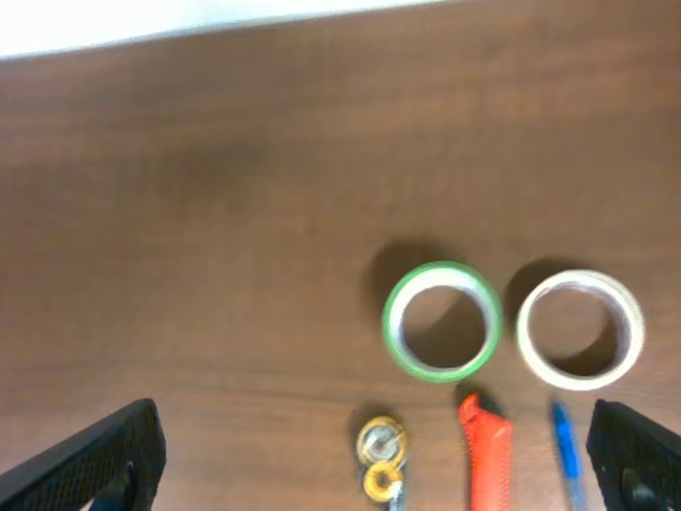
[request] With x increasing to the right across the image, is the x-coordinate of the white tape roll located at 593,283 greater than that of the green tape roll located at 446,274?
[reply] Yes
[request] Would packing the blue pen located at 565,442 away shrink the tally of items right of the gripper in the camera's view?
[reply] Yes
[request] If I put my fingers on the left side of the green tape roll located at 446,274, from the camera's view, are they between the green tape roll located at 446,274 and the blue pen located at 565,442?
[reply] No
